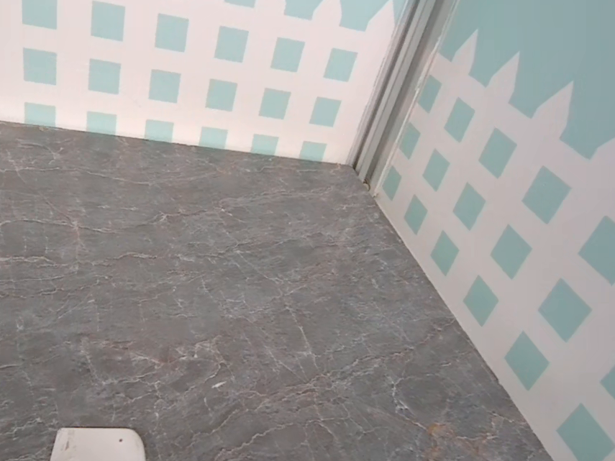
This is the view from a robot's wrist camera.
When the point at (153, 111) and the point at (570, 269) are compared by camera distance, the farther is the point at (153, 111).
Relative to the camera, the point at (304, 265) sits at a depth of thirty-eight centimetres.
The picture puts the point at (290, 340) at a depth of thirty-one centimetres.
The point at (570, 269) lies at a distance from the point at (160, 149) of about thirty-four centimetres.
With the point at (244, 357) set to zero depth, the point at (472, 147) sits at seventeen centimetres.
